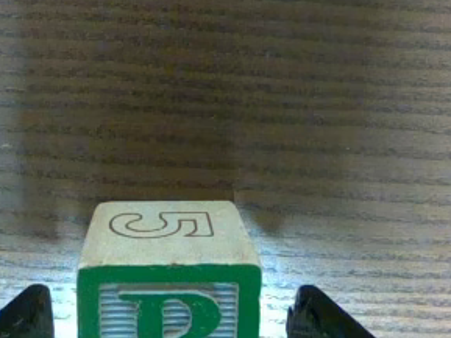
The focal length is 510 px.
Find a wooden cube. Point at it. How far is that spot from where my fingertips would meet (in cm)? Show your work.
Where the fingertips would meet: pixel (162, 315), depth ≈ 9.5 cm
Wooden cube: pixel (169, 274), depth ≈ 8.1 cm
Forward = object depth - fingertip depth = 8.1 - 9.5 = -1.4 cm
Right of the fingertips ≈ 0.1 cm
Down from the fingertips ≈ -1.1 cm
Total distance = √(forward² + right² + down²) = √((-1.4)² + 0.1² + (-1.1)²) = 1.8 cm
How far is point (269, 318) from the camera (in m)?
0.117
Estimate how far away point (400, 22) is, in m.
0.104
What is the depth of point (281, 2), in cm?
10.2
